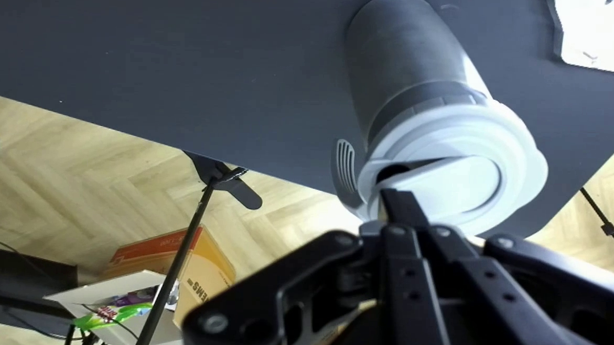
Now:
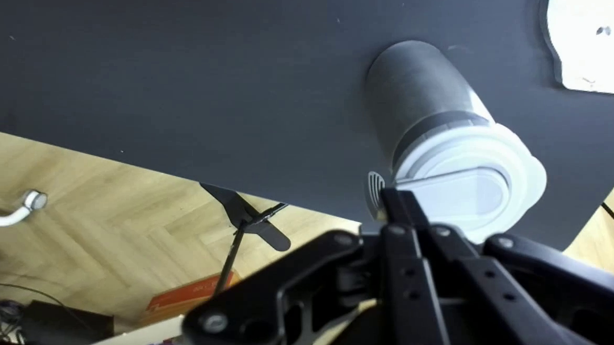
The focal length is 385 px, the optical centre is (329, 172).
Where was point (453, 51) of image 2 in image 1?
[448, 10]
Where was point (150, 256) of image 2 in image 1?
[114, 208]
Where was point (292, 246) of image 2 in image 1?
[264, 206]
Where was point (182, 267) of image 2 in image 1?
[149, 220]
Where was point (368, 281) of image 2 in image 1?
on the gripper
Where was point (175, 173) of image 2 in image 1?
[128, 129]
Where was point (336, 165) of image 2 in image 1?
[310, 130]
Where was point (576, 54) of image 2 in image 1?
[582, 25]
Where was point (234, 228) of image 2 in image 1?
[203, 184]
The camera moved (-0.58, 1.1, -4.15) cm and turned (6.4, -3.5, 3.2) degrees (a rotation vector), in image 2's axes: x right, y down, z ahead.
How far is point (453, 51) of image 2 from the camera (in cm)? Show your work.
Same point in image 1: (448, 10)
Lens distortion: small
With the camera's turn undone = (448, 10) rotated by (-6.4, 3.5, -3.2) degrees = (461, 49)
Disparity in x = 461 - 453 = 8 px, too small to triangulate
Estimated depth ≈ 42.4 cm
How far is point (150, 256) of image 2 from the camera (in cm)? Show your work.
Same point in image 1: (114, 208)
Lens distortion: small
With the camera's turn undone = (114, 208) rotated by (-6.4, 3.5, -3.2) degrees = (144, 261)
Disparity in x = 144 - 150 = -6 px, too small to triangulate
Estimated depth ≈ 155.6 cm
